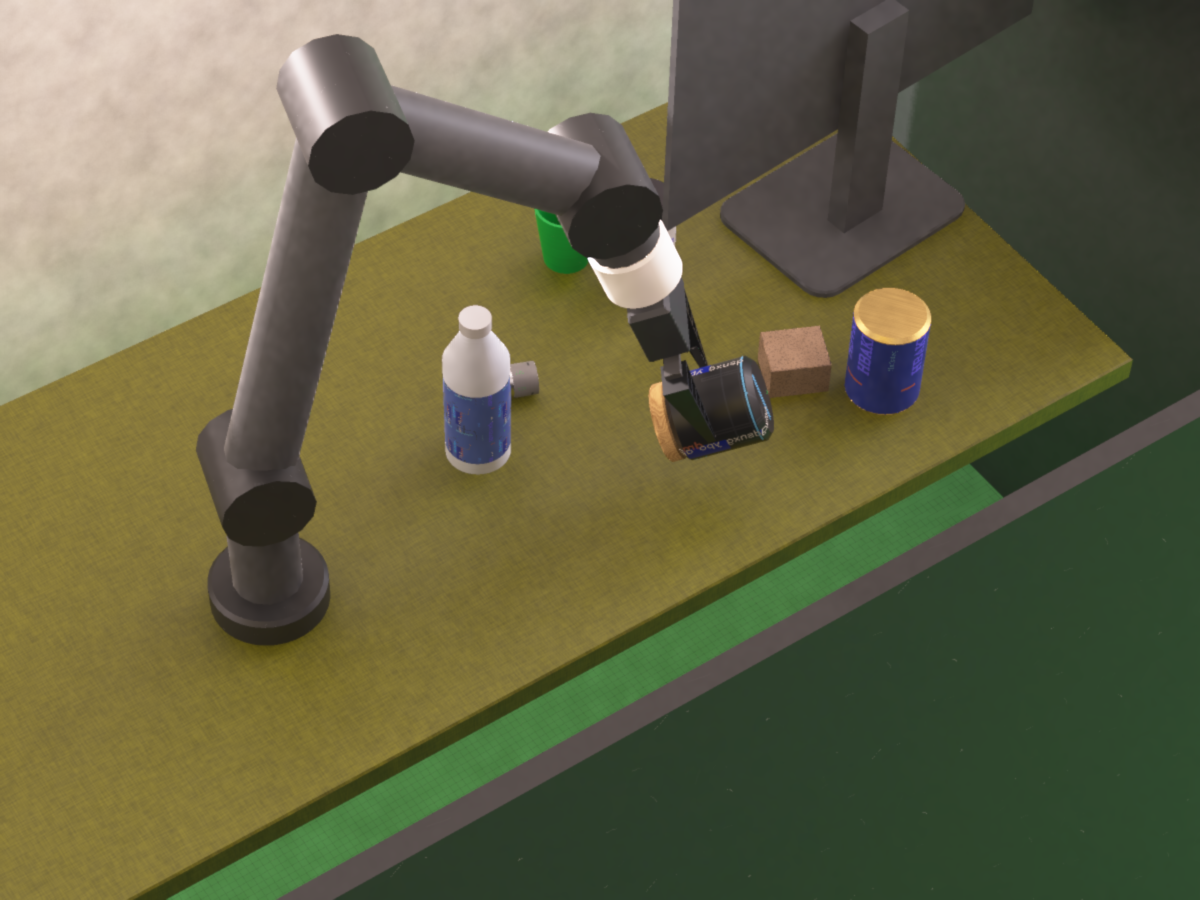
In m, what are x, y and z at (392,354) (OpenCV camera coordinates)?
(-0.206, -0.095, 2.748)

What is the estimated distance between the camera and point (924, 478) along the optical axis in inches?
105.20

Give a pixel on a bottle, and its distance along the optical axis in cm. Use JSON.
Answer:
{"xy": [476, 395], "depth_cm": 256.2}

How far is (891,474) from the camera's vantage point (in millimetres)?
2659

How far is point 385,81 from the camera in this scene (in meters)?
2.123

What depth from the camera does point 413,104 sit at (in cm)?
214.6

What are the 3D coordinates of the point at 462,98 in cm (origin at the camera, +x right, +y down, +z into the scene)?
(-14.7, -37.5, 295.3)

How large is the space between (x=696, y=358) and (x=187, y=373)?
52.1 cm

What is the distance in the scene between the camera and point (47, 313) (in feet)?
9.182

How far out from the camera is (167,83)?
2.685m

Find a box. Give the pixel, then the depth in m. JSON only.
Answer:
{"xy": [794, 361], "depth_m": 2.698}

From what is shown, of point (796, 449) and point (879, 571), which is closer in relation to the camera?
point (879, 571)

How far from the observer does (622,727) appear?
6.047 ft

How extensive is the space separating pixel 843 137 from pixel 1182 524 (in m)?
0.757

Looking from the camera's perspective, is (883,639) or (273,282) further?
(273,282)

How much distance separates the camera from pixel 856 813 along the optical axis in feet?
7.030

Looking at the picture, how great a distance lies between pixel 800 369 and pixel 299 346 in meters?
0.618

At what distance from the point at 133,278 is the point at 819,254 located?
2.312 ft

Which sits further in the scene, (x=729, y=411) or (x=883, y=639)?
(x=729, y=411)
